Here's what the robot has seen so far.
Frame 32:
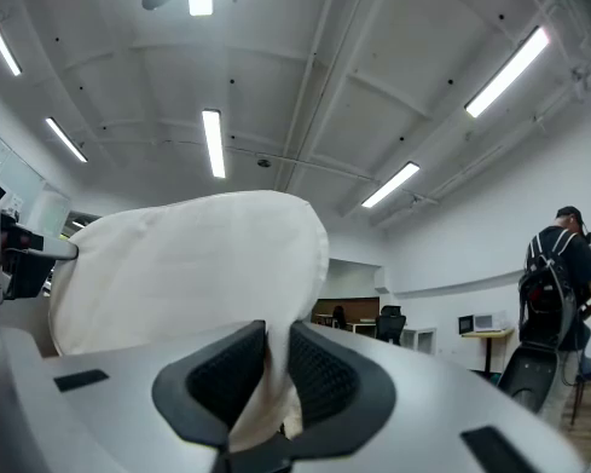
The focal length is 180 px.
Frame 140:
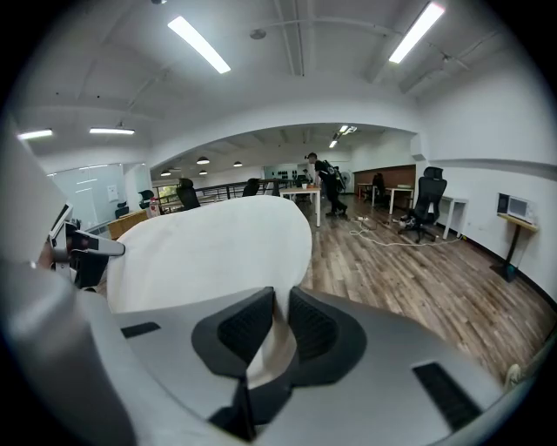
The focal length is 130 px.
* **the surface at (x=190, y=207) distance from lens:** 1.7 m
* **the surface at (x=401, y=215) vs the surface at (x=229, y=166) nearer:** the surface at (x=401, y=215)
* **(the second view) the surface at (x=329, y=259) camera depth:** 1.5 m
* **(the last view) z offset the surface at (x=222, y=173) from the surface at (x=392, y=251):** 4.7 m
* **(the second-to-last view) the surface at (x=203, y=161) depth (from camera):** 3.4 m
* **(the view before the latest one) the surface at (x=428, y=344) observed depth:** 2.7 m
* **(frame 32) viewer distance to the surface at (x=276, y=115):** 2.4 m
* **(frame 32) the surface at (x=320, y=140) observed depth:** 2.7 m
